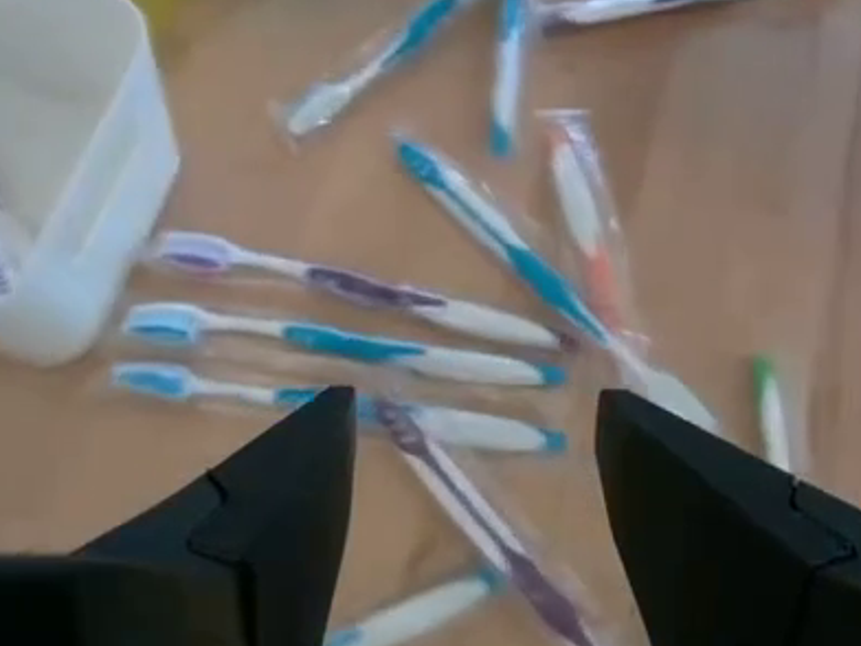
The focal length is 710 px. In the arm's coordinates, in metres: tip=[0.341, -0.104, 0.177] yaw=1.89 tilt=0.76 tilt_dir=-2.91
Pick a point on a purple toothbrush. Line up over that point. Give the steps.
Purple toothbrush: pixel (449, 482)
Going straight down, the gripper lands at: (399, 530)
Offset right in the image: about 0.018 m
Offset up in the image: about 0.016 m
Image right, in the arm's axes = (cos(yaw), sin(yaw)) = (cos(1.89), sin(1.89)) = (-0.314, 0.949)
Image up, in the arm's axes = (-sin(yaw), cos(yaw)) = (-0.949, -0.314)
Move = offset right * image right + offset up * image up = 0.018 * (-0.314, 0.949) + 0.016 * (-0.949, -0.314) = (-0.021, 0.012) m
Target = tip + move = (0.341, -0.104) + (-0.021, 0.012) = (0.320, -0.092) m
Distance to move = sqrt((-0.021)^2 + 0.012^2) = 0.024 m
Already lined up (within 0.02 m)? 0.024 >= 0.02, so no
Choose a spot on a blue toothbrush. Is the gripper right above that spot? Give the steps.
Blue toothbrush: pixel (326, 99)
Going straight down, the gripper lands at: (399, 530)
Offset right in the image: about -0.036 m
Offset up in the image: about 0.195 m
Image right, in the arm's axes = (cos(yaw), sin(yaw)) = (cos(1.89), sin(1.89)) = (-0.314, 0.949)
Image up, in the arm's axes = (-sin(yaw), cos(yaw)) = (-0.949, -0.314)
Move = offset right * image right + offset up * image up = -0.036 * (-0.314, 0.949) + 0.195 * (-0.949, -0.314) = (-0.174, -0.095) m
Target = tip + move = (0.341, -0.104) + (-0.174, -0.095) = (0.167, -0.199) m
Distance to move = sqrt((-0.174)^2 + (-0.095)^2) = 0.198 m
Lined up (within 0.02 m)? 0.198 >= 0.02, so no
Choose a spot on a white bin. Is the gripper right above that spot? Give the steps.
White bin: pixel (9, 47)
Going straight down, the gripper lands at: (399, 530)
Offset right in the image: about -0.167 m
Offset up in the image: about 0.187 m
Image right, in the arm's axes = (cos(yaw), sin(yaw)) = (cos(1.89), sin(1.89)) = (-0.314, 0.949)
Image up, in the arm's axes = (-sin(yaw), cos(yaw)) = (-0.949, -0.314)
Move = offset right * image right + offset up * image up = -0.167 * (-0.314, 0.949) + 0.187 * (-0.949, -0.314) = (-0.125, -0.217) m
Target = tip + move = (0.341, -0.104) + (-0.125, -0.217) = (0.216, -0.321) m
Distance to move = sqrt((-0.125)^2 + (-0.217)^2) = 0.250 m
Lined up (within 0.02 m)? 0.250 >= 0.02, so no
